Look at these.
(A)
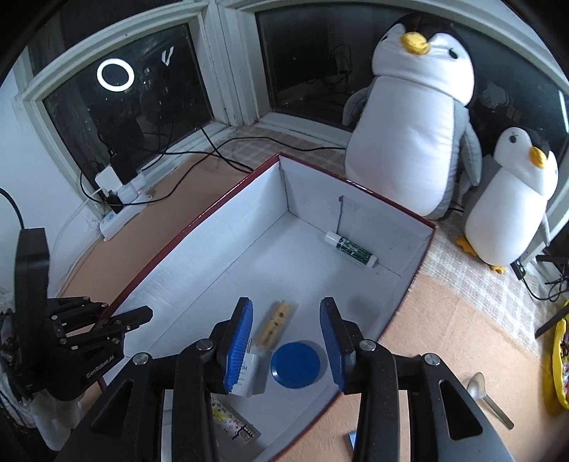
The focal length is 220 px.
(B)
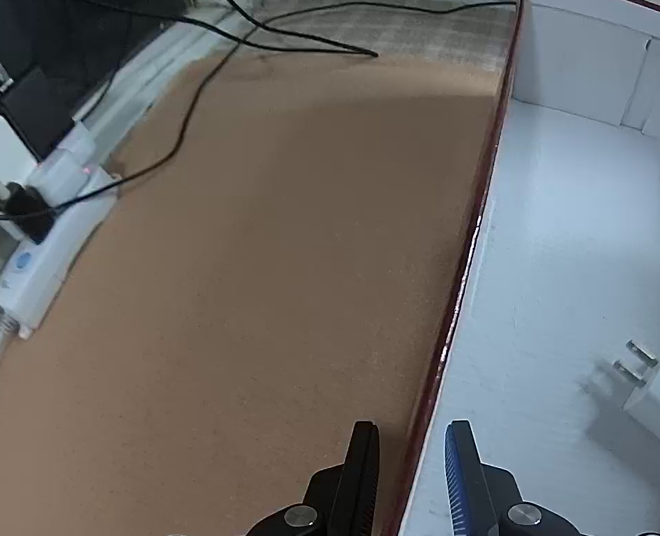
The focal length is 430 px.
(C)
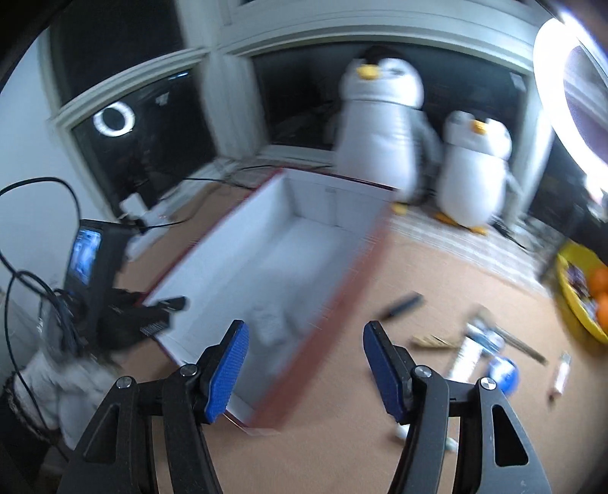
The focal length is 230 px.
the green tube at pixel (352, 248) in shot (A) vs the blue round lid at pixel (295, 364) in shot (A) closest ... The blue round lid
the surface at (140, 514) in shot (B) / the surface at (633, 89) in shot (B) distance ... 38.7 centimetres
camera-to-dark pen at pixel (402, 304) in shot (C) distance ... 27.6 centimetres
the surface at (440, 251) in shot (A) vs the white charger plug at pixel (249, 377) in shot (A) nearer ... The white charger plug at pixel (249, 377) in shot (A)
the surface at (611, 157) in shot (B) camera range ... 22.9 centimetres
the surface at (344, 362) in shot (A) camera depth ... 6.9 centimetres
